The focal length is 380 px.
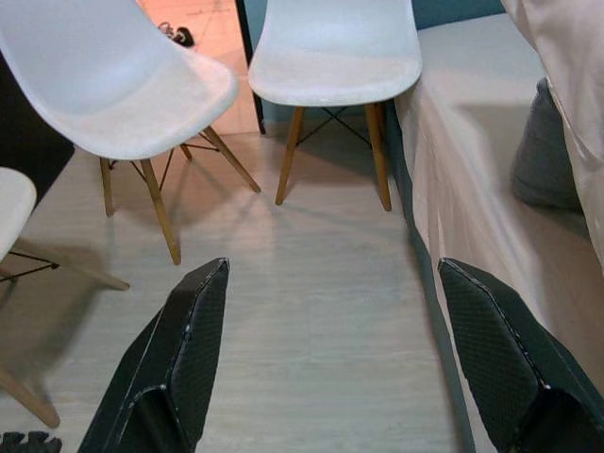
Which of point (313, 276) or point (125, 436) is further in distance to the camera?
point (313, 276)

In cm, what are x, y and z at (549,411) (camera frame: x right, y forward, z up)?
(4.3, 6.7, -3.4)

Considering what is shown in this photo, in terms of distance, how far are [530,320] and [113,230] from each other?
1.290 m

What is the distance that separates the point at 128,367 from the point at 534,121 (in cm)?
54.0

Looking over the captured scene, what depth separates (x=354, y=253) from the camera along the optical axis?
105.2 centimetres

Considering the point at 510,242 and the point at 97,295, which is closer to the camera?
the point at 510,242

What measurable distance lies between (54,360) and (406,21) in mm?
1191

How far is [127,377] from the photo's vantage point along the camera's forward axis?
0.069 metres

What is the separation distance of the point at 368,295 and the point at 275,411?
343mm

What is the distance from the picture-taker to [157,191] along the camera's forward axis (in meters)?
0.989

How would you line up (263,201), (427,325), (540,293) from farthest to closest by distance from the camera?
(263,201), (427,325), (540,293)

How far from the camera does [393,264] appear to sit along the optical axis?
1011mm

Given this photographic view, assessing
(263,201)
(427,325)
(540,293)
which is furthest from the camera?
(263,201)

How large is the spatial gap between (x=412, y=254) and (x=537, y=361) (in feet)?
3.263

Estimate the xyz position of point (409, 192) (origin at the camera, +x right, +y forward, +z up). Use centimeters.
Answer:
(26.9, 98.7, 7.1)

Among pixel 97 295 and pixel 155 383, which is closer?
pixel 155 383

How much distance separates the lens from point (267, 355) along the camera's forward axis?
88.3 centimetres

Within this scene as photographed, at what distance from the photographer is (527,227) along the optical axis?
0.529m

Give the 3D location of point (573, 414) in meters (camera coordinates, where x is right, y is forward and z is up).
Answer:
(0.045, 0.065, -0.033)

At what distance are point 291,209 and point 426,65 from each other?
21.51 inches

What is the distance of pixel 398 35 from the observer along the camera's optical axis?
94.8cm

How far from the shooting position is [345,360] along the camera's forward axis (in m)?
0.860

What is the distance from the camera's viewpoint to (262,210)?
1.200 metres
